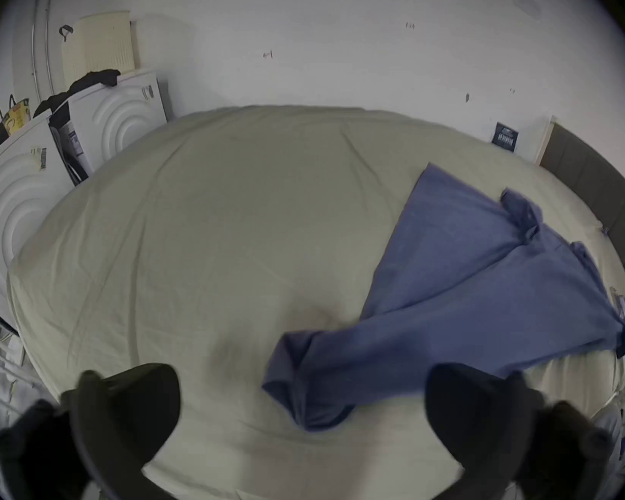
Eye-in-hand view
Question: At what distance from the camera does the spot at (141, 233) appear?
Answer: 13.5 inches.

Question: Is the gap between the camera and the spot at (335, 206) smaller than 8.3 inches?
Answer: No.

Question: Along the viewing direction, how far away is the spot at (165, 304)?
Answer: 9.4 inches.

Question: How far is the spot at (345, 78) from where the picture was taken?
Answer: 32.0 inches.

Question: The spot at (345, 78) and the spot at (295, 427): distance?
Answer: 46.6 inches.

